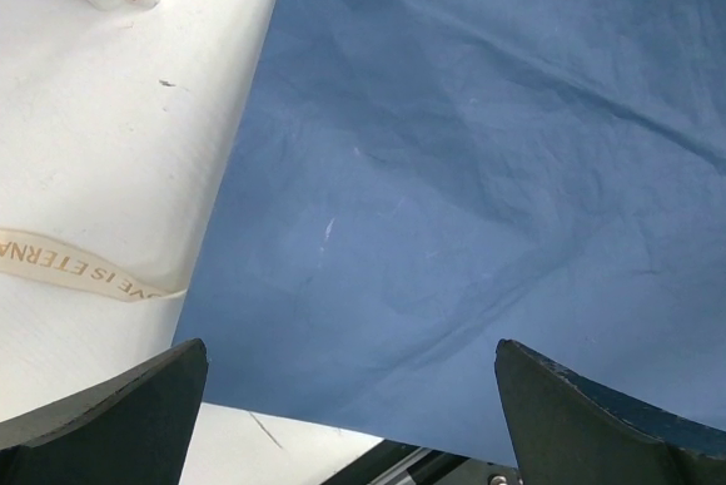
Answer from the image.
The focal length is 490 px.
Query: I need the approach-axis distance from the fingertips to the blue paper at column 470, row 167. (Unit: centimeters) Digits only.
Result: 18
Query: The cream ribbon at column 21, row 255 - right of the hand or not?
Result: No
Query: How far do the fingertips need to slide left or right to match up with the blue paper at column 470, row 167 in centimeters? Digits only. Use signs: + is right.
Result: 7
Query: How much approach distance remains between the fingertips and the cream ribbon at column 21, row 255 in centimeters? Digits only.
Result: 11
